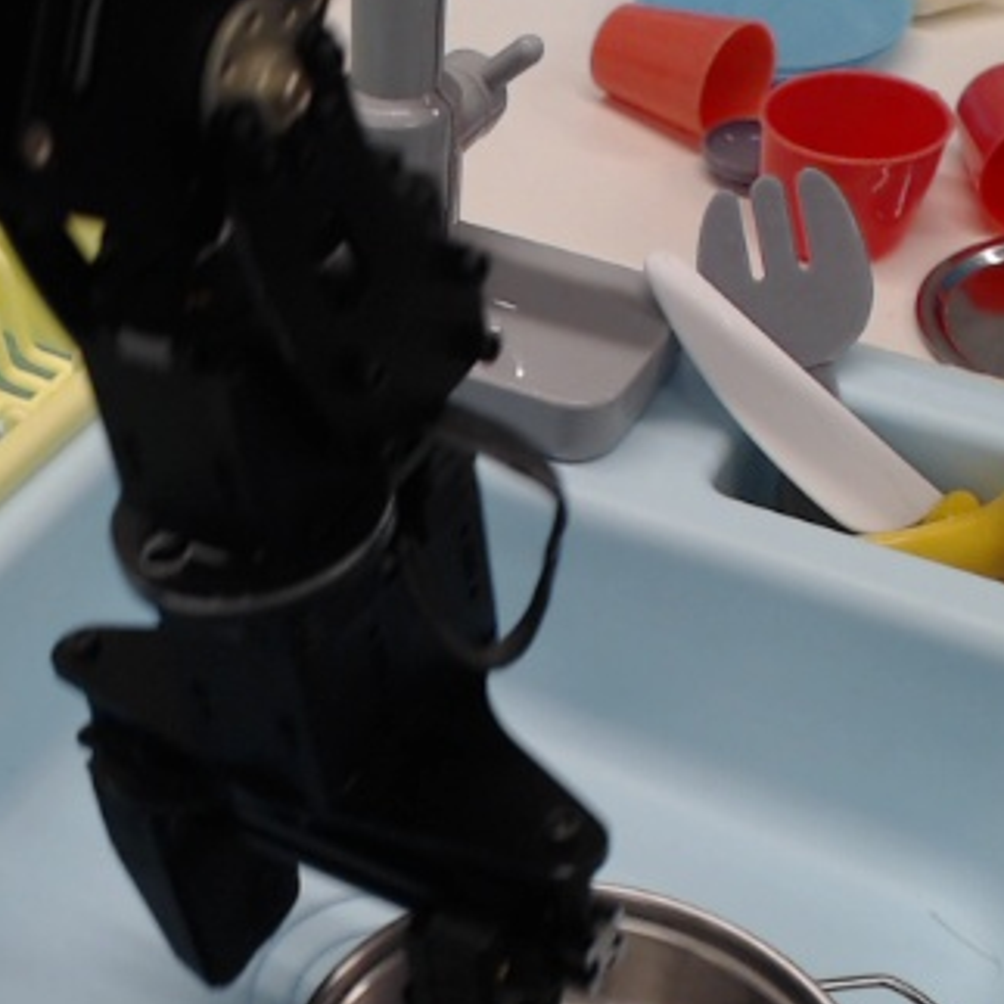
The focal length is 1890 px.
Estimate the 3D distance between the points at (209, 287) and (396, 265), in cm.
2.4
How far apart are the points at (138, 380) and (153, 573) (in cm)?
2.7
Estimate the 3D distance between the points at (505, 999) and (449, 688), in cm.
4.8
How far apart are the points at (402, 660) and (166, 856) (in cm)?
6.1
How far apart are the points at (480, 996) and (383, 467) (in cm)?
8.4
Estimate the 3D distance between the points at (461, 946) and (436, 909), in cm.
0.7
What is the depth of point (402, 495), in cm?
26.5
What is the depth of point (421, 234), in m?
0.23
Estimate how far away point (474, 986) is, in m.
0.28
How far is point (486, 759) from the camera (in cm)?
27.9
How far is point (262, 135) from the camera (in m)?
0.20
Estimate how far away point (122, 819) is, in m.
0.32
